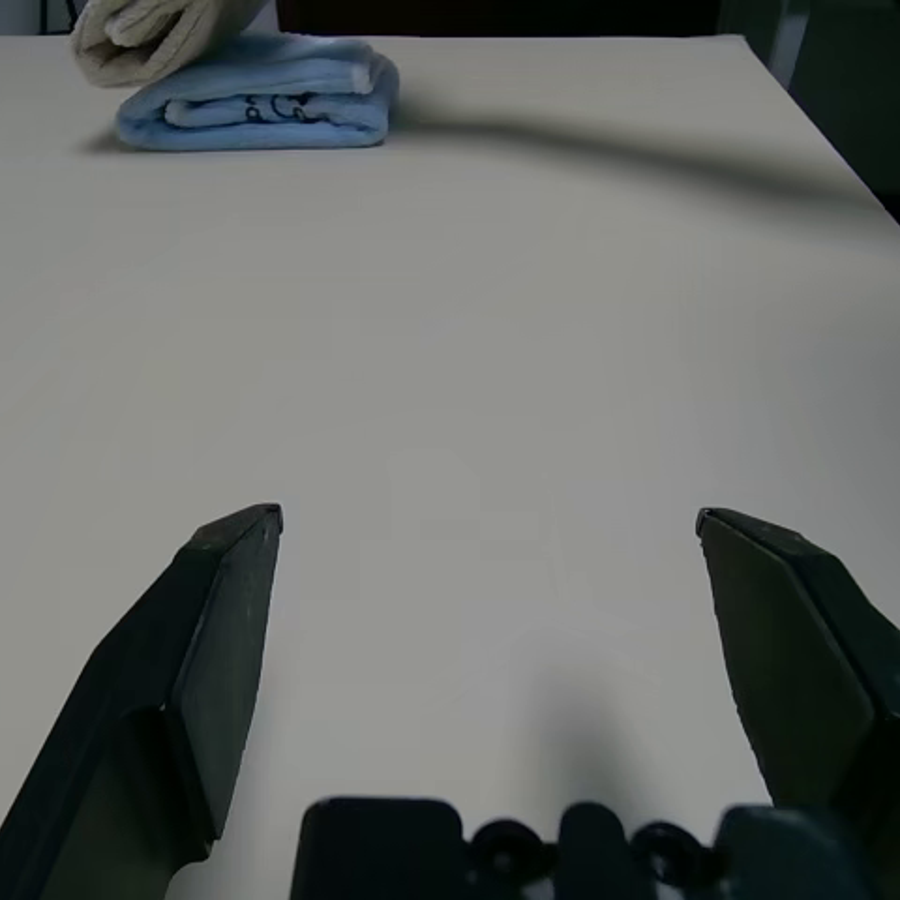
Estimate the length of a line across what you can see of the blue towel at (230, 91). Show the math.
True size ≈ 16.5 cm
Opposite edges: (141, 91), (396, 91)
Size in the image = 396 - 141 = 255 px
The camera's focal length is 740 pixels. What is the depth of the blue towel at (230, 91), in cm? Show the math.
Depth = focal length · true size / size in the image = 740 · 16.5 / 255 = 47.9 cm
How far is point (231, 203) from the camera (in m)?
0.41
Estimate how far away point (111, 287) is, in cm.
34.2
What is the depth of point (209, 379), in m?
0.28
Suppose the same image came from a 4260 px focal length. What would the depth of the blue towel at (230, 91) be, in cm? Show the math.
Depth = focal length · true size / size in the image = 4260 · 16.5 / 255 = 275.6 cm
